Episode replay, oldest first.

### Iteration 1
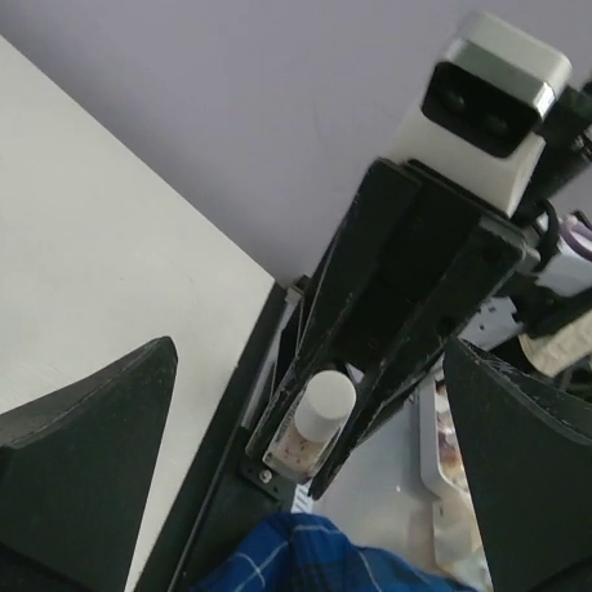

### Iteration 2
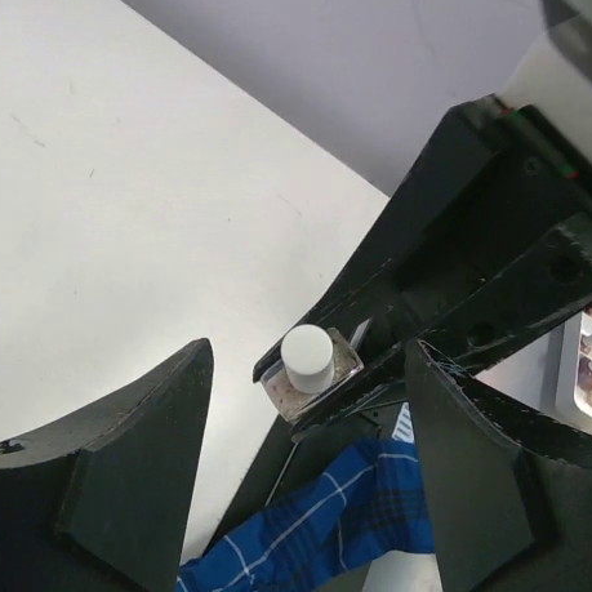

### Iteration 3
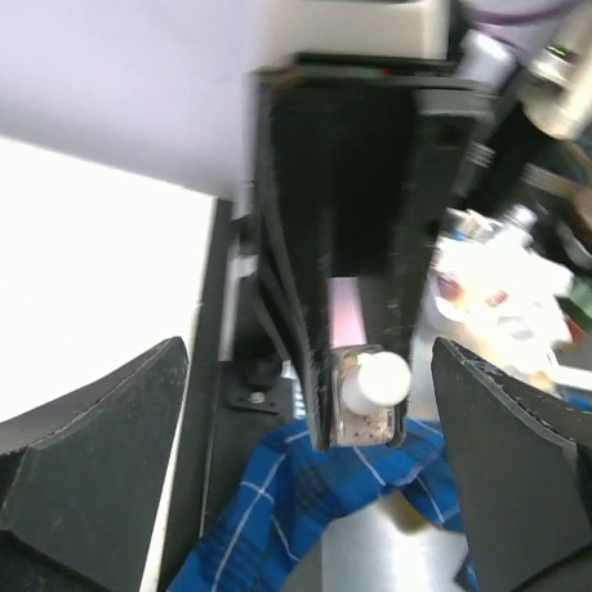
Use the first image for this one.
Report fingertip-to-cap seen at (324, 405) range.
Approximately 0.021 m.
